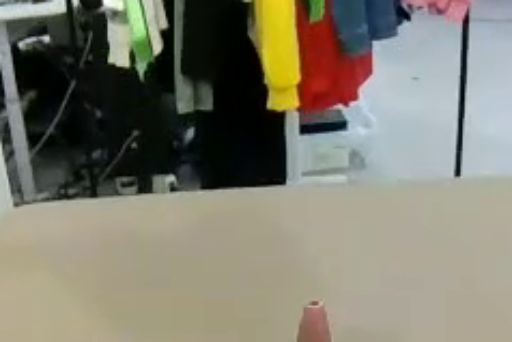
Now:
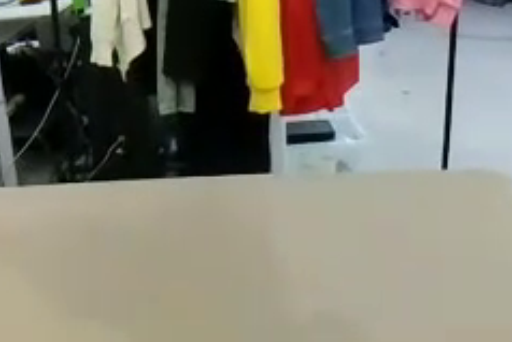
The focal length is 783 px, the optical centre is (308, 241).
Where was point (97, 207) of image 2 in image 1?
[134, 221]
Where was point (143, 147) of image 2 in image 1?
[157, 141]
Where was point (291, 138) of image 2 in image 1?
[304, 128]
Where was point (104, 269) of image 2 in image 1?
[146, 285]
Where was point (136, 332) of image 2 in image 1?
out of view
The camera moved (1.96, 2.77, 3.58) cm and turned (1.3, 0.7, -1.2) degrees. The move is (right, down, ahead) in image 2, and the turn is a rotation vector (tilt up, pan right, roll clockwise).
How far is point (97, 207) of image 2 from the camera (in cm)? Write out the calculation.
In image 1: (134, 221)
Lens distortion: small
Corrected for the turn = (134, 221) rotated by (-1.3, -0.7, 1.2) degrees = (124, 235)
Disparity in y = 235 − 207 = 28 px
Pixels from centre = 235 − 241 = -6 px
Depth = (focal length × move down − pixels from centre × move ahead) ÷ disparity = (783 × 2.77 − (-6) × 3.58) ÷ 28 = (2168.91 − (-21.48)) ÷ 28 = 2190.39 ÷ 28 = 78.2 cm
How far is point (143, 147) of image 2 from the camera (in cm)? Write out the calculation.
In image 1: (157, 141)
Lens distortion: small
Corrected for the turn = (157, 141) rotated by (-1.3, -0.7, 1.2) degrees = (149, 156)
Disparity in y = 156 − 147 = 9 px, too small to triangulate
Depth by eye ≈ 301.2 cm
